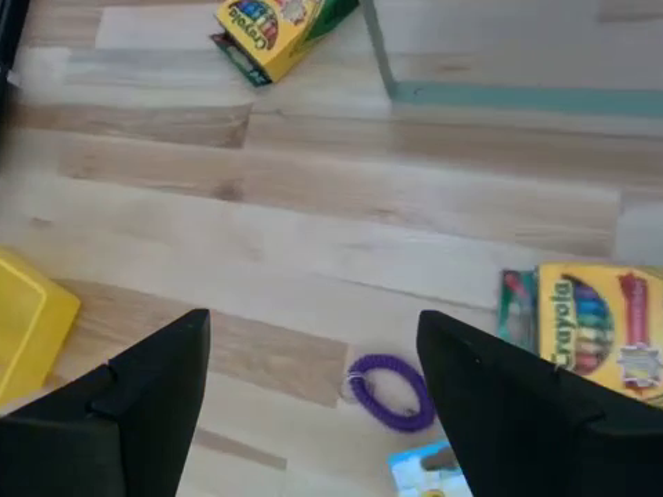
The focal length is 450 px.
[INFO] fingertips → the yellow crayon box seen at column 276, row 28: 30.0 cm
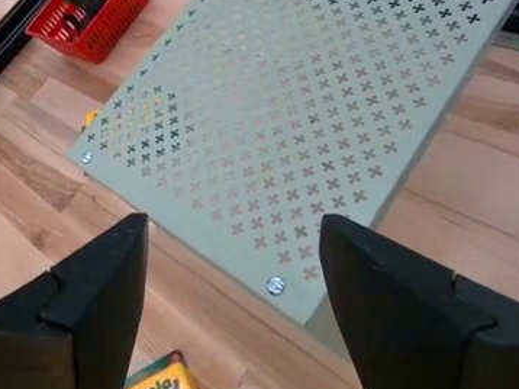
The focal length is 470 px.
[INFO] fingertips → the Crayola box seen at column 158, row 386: 28.4 cm
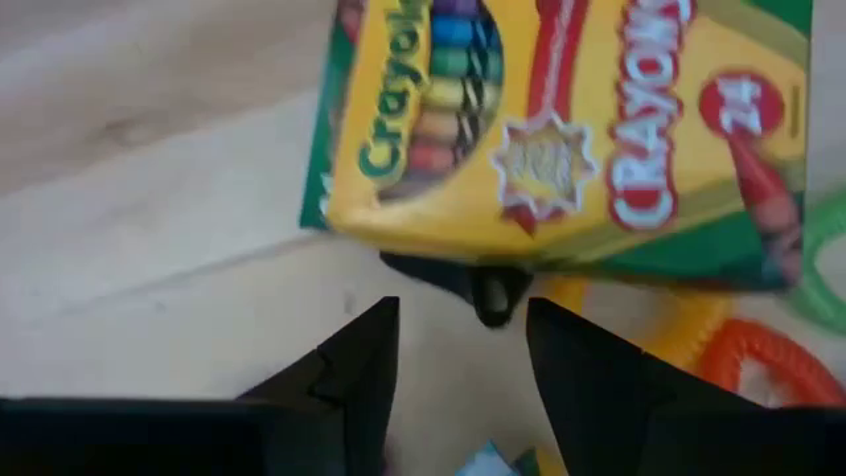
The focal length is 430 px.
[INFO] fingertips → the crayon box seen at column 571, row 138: 4.9 cm
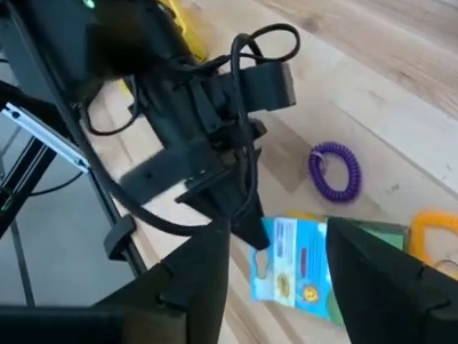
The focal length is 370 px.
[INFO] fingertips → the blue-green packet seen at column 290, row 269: 18.7 cm
